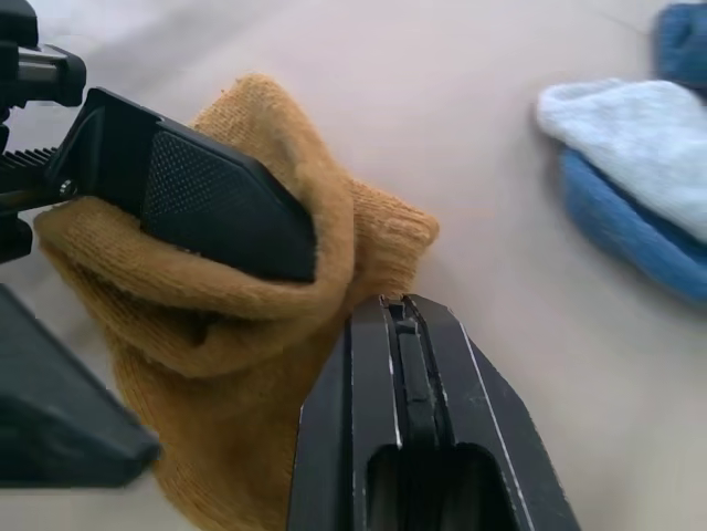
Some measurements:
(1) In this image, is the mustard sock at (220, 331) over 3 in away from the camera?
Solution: Yes
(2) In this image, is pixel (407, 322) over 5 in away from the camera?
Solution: No
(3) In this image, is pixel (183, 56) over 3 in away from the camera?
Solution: Yes
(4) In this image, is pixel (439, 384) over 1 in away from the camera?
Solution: Yes
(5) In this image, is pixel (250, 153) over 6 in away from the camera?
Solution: No
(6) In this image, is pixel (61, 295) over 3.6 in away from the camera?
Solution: Yes
